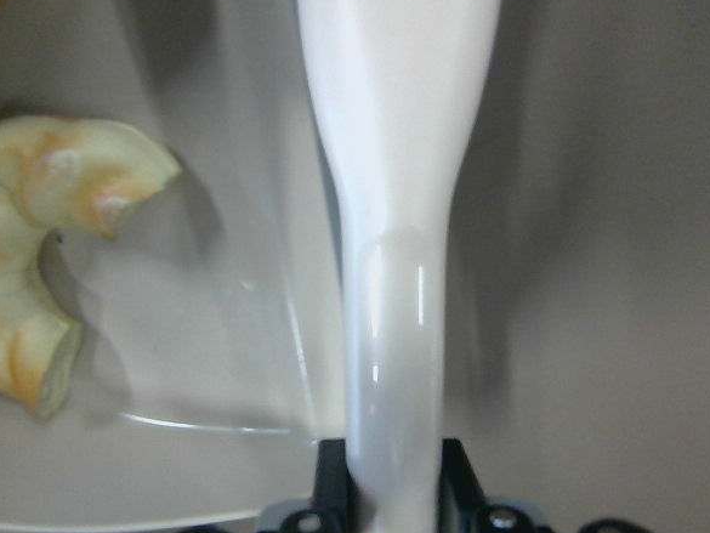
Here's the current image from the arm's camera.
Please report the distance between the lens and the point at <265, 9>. The point at <265, 9> sits about 16.7 centimeters away.
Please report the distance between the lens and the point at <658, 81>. The point at <658, 81> sits about 16.1 centimeters away.
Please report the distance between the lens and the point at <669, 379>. The point at <669, 379> sits about 19.7 centimeters away.
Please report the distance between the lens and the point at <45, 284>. The point at <45, 284> sits about 18.8 centimeters away.
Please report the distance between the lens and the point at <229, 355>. The point at <229, 355> sits about 19.6 centimeters away.
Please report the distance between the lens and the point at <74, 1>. The point at <74, 1> sits about 17.5 centimeters away.
